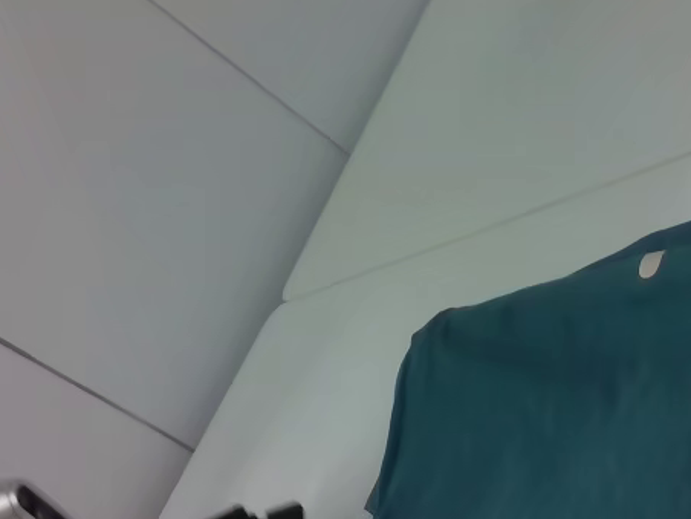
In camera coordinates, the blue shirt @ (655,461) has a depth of 0.393m.
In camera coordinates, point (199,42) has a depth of 1.014m.
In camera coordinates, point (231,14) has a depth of 1.035m.
